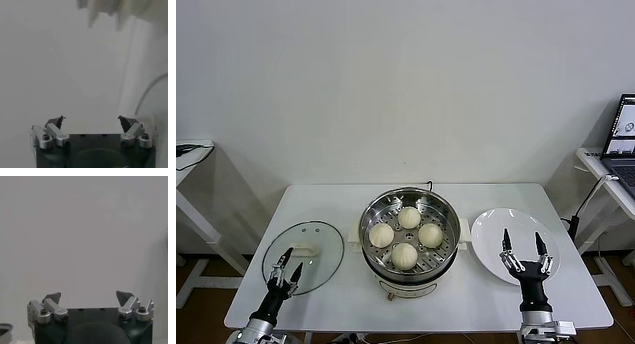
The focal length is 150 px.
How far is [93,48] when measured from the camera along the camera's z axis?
58.2 cm

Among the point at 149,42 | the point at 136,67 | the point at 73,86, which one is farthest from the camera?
the point at 73,86

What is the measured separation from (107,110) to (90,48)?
0.256 meters

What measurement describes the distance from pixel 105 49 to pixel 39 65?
0.258 meters

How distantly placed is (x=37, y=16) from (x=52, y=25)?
0.060 metres

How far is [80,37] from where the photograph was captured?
57.3cm

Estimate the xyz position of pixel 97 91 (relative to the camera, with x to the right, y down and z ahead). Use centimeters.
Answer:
(5.4, 3.0, 60.5)

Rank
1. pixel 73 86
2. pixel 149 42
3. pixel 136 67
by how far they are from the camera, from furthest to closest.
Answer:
1. pixel 73 86
2. pixel 136 67
3. pixel 149 42

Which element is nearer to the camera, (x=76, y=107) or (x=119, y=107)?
(x=119, y=107)

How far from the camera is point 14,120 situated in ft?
1.860

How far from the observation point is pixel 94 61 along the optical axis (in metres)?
0.588

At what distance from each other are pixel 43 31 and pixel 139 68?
0.364m

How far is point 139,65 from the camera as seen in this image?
437mm

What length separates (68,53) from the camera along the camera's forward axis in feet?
1.878

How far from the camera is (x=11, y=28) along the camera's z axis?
0.542 metres

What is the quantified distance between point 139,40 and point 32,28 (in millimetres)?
381

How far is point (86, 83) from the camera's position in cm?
59.4

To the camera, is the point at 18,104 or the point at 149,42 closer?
the point at 149,42

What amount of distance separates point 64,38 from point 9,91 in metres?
0.284

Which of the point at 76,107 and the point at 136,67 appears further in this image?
the point at 76,107

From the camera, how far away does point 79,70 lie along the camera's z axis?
58.4cm

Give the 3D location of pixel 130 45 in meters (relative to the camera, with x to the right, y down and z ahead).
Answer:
(0.172, -0.142, 0.553)

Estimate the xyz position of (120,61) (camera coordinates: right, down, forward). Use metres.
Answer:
(0.146, -0.090, 0.600)
